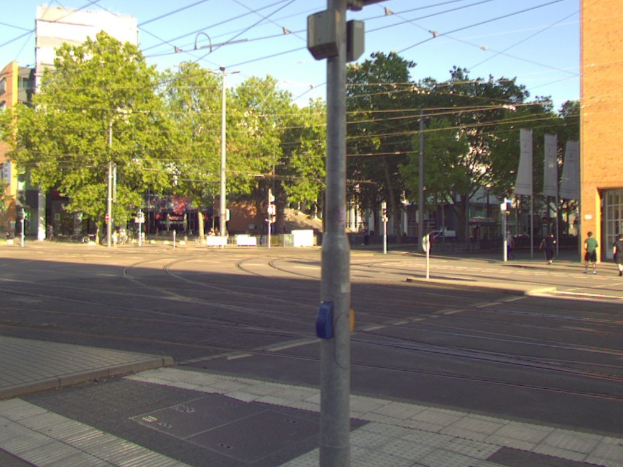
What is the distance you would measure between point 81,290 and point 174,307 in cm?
448

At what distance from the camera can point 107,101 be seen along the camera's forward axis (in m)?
56.2

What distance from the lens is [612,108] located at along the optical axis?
1297 inches

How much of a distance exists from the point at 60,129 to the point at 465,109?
39.7 meters

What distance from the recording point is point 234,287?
1580 cm

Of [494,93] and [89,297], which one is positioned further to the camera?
[494,93]

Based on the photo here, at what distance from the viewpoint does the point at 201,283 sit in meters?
17.0

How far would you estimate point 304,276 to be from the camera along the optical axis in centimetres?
2041

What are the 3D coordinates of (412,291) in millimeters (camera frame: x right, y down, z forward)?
(2406, 1358, 15275)

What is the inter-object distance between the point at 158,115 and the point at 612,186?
40.1 meters

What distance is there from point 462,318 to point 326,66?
7.98m

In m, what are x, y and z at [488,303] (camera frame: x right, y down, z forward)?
(3.50, 1.35, 12.75)

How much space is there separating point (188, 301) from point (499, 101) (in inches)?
2185

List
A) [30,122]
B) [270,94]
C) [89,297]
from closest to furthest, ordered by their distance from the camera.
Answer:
[89,297] → [30,122] → [270,94]

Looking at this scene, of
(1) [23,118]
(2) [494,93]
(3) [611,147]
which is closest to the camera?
(3) [611,147]

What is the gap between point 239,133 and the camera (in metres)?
68.2

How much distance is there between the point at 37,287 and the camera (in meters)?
15.2

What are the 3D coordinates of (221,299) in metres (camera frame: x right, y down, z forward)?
(-1.86, 1.33, 12.64)

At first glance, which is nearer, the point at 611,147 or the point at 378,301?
the point at 378,301

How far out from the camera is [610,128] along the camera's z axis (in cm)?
3305

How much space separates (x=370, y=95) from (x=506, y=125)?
1297 cm

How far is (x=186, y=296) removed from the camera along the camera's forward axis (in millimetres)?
13580

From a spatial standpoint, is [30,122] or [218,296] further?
[30,122]
